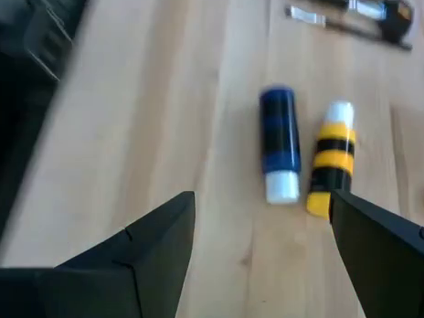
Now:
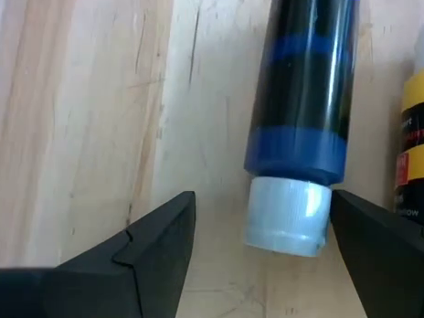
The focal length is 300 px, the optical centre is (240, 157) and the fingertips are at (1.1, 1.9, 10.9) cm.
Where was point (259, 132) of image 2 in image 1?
[266, 154]
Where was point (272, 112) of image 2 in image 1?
[272, 145]
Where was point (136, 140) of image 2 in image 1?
[200, 148]
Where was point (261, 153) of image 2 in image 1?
[268, 158]
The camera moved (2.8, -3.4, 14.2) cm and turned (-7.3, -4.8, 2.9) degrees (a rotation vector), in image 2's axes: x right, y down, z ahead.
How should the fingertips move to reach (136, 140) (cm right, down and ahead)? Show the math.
Same point in image 1: (200, 148)
Lens distortion: small
Corrected for the turn = (200, 148) rotated by (7.3, 4.8, -2.9) degrees = (224, 111)
Parallax in x = 224 − 136 = 88 px
Pixels from centre = 224 − 240 = -16 px
Depth = (focal length × move right − pixels from centre × move ahead) / parallax = (300 × 2.8 − (-16) × 14.2) / 88 = (840 − (-227.2)) / 88 = 1067.2 / 88 = 12.1 cm
Right of the camera = (x − centre x) × depth / focal length = (136 − 240) × 12.1 / 300 = -4.2 cm
Down from the camera = (y − centre y) × depth / focal length = (140 − 157) × 12.1 / 300 = -0.7 cm
From the fingertips = (right, down, depth) − fingertips = (-4.2, -0.7, 12.1) − (1.1, 1.9, 10.9) = (-5.3, -2.6, 1.2) cm
Between the fingers? no
